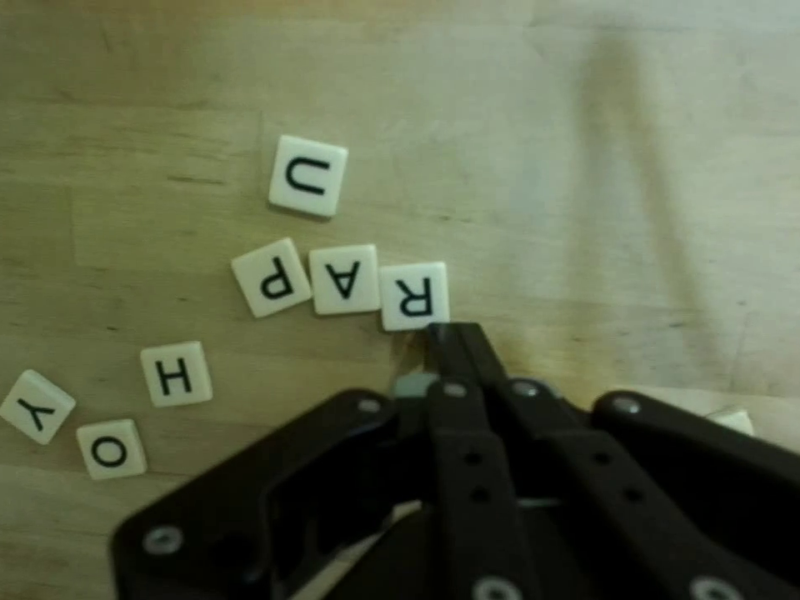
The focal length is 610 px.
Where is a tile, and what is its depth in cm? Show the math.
Pixel: (271, 276)
Opposite edges: (260, 248), (284, 309)
Apparent size = sqrt((284 - 260)^2 + (309 - 248)^2) = 66 px
Physical size ≈ 1.9 cm
Distance = focal length * physical size / apparent size = 610 * 1.9 / 66 = 17.6 cm
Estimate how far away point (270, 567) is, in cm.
8.9
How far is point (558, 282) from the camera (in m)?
0.169
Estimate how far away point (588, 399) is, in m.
0.177
